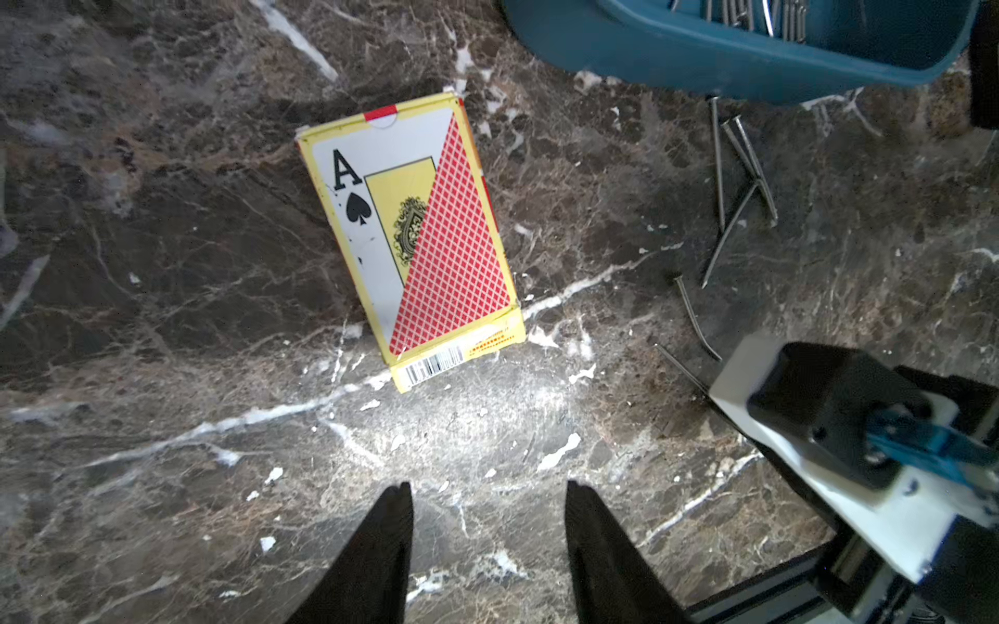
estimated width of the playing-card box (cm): 6.4
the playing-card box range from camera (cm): 14.0
